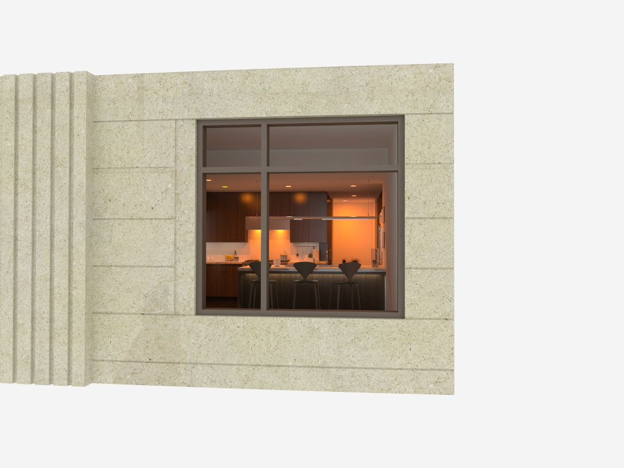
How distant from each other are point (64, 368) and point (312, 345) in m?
2.80

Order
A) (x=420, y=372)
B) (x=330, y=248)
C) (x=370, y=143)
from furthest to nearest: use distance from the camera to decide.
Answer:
(x=330, y=248) → (x=370, y=143) → (x=420, y=372)

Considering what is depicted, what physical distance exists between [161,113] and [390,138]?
11.9ft

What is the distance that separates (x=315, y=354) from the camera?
5847 mm

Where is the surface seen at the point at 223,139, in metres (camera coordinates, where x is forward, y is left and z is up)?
(8.41, 1.38, 1.47)

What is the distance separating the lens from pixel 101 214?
616 centimetres

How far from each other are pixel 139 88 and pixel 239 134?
210 centimetres

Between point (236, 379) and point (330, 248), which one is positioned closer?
point (236, 379)

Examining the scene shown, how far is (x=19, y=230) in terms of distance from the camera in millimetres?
6137

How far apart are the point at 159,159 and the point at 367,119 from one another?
2360 millimetres

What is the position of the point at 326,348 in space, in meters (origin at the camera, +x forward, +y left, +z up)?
(5.84, -0.15, -1.23)

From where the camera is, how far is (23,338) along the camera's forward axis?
6114 mm

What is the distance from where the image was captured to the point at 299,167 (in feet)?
19.6

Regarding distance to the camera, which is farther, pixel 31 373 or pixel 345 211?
pixel 345 211

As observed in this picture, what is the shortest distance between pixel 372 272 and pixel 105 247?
197 inches

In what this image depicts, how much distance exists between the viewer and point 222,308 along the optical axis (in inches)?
242

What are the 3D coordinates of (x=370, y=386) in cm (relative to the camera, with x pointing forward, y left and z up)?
(579, -63, -163)

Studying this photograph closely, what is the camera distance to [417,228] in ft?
18.9

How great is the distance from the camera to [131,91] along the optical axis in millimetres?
6132

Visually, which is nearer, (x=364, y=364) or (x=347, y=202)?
(x=364, y=364)

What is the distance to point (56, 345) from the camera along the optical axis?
6.06 meters

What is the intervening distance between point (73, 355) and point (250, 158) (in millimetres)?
4607

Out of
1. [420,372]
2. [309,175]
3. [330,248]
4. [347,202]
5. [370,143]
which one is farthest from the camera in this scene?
[347,202]
